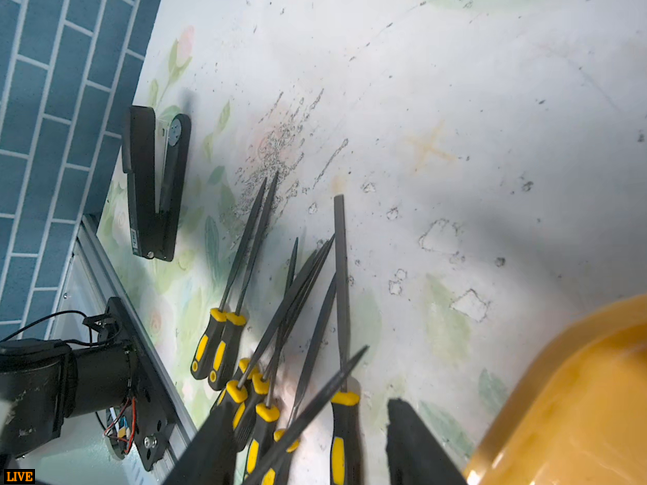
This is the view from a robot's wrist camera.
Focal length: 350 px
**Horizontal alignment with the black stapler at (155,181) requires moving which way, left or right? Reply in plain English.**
Left.

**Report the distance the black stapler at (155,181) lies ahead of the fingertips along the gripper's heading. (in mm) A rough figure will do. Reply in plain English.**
The black stapler at (155,181): 278mm.

